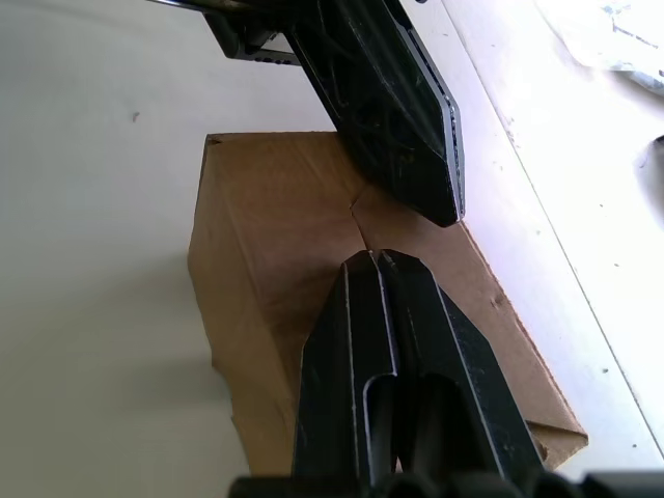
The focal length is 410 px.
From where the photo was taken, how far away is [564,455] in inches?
3.64

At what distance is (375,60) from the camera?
101mm

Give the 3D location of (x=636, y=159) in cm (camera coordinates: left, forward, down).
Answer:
(-23.3, 31.3, -6.7)

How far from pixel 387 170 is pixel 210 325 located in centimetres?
7.3

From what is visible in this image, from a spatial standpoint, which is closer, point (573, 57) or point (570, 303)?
point (570, 303)

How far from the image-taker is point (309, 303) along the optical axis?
0.093 m

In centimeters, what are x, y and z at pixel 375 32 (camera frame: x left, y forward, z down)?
(-1.0, 10.1, -5.3)

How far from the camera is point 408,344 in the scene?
2.56 inches

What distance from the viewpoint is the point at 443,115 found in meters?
0.101

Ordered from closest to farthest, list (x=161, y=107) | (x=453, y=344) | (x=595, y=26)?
(x=453, y=344), (x=161, y=107), (x=595, y=26)

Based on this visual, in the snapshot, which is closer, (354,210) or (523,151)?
(354,210)

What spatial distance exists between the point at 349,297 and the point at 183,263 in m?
0.086

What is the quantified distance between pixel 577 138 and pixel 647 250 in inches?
3.69

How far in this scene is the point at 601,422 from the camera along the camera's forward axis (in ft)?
0.598

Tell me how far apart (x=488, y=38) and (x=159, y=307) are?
12.70 inches

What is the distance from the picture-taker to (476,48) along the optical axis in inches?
12.33

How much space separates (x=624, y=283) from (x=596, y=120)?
154mm

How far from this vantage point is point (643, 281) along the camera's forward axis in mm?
244

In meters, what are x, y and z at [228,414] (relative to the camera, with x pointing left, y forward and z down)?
(0.033, 0.128, 0.052)

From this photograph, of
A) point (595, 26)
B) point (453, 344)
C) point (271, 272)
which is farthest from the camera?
point (595, 26)

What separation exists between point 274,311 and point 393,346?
0.033m

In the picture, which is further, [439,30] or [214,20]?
[439,30]

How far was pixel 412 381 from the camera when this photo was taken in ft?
0.202
